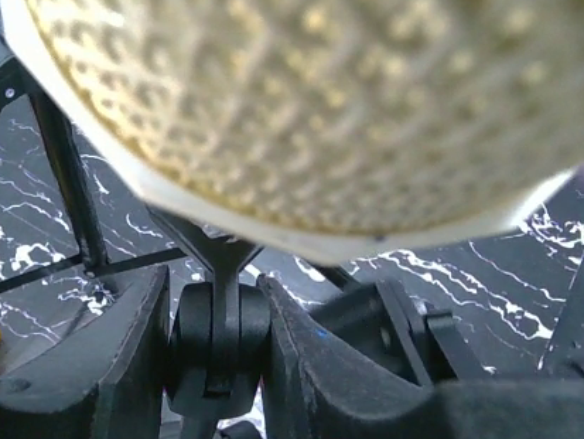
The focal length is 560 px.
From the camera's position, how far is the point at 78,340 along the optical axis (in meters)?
0.09

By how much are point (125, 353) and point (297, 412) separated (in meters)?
0.03

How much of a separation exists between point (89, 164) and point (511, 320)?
1.280ft

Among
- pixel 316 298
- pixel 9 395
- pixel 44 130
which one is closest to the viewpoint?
pixel 9 395

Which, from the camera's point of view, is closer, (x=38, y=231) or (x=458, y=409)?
(x=458, y=409)

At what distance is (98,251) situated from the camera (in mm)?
394

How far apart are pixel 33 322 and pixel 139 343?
14.40 inches

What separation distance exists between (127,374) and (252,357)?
0.04m

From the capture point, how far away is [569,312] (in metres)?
0.48

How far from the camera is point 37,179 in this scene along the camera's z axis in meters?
0.49

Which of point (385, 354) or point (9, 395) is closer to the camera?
point (9, 395)

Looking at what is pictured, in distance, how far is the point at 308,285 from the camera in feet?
1.51

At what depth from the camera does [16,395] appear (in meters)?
0.06

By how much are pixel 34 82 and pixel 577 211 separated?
0.49 meters

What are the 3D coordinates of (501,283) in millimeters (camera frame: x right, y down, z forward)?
(173, 54, 488)

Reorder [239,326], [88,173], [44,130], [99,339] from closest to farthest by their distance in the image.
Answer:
[99,339]
[239,326]
[44,130]
[88,173]

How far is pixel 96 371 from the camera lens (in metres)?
0.08

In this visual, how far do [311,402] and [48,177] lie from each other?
0.48m

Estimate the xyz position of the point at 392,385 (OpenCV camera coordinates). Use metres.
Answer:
(0.014, 0.023, 0.078)

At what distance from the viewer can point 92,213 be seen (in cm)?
36.5

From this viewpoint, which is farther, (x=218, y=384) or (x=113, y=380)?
(x=218, y=384)

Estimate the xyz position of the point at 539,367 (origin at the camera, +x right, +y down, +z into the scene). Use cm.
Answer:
(18.7, 11.3, 44.8)

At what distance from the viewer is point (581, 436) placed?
0.111 feet
